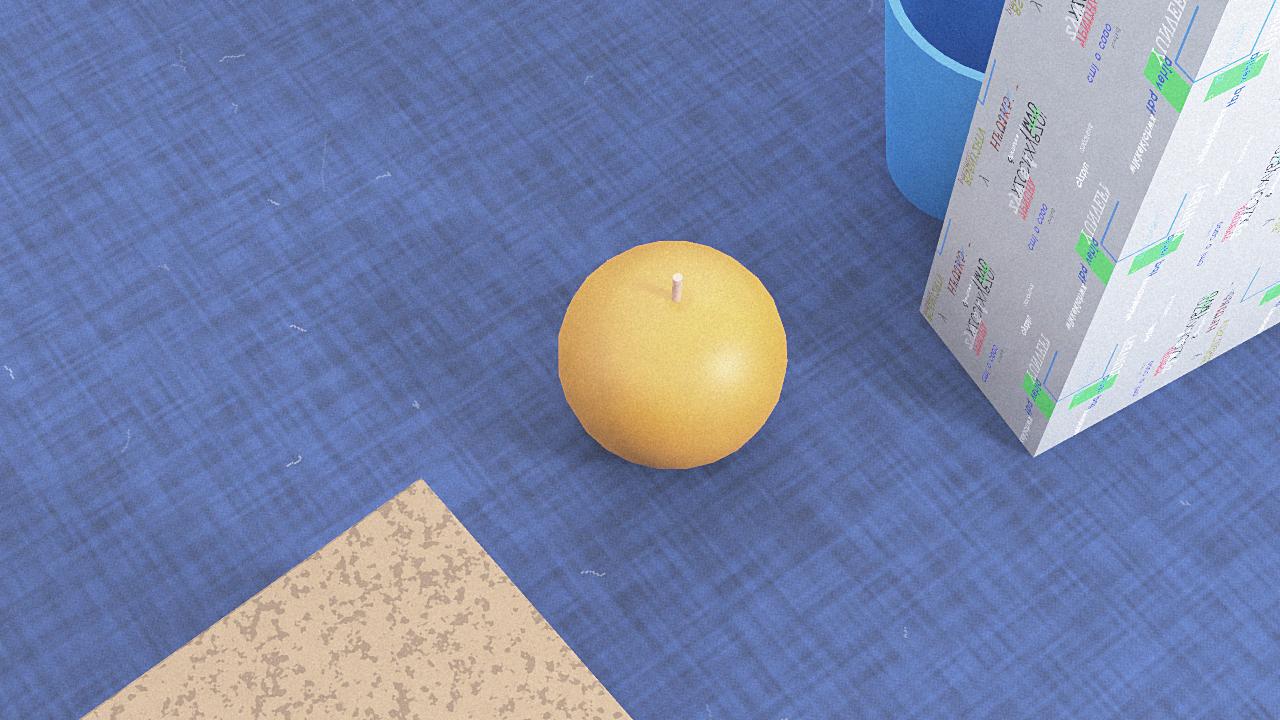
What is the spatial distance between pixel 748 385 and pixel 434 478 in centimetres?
9.7

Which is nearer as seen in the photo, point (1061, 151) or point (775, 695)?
point (1061, 151)

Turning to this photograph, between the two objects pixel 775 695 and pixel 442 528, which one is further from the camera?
pixel 775 695

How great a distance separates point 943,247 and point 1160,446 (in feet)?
0.28

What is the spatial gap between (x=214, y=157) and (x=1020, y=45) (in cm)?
26.2

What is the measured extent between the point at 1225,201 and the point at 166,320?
0.981ft

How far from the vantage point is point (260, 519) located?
20.86 inches

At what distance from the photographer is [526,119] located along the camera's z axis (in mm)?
602

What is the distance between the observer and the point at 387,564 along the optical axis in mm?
433

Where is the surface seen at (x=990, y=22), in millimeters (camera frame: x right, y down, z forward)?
(107, -103, 583)

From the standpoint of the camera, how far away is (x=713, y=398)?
498 mm

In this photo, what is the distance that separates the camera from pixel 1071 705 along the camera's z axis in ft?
1.66

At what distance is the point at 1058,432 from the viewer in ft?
1.76

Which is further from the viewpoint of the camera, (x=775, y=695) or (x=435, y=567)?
(x=775, y=695)

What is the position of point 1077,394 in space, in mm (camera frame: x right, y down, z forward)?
(119, 9, 520)

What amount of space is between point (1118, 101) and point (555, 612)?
20.2cm

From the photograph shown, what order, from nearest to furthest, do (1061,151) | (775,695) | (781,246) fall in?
(1061,151), (775,695), (781,246)

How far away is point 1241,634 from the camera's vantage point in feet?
1.70

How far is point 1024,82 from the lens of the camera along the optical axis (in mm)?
459

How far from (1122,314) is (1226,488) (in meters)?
0.08

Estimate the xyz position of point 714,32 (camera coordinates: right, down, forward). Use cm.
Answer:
(2.4, -10.7, 62.2)

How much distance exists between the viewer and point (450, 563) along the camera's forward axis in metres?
0.43

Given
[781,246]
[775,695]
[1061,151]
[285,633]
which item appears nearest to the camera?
[285,633]
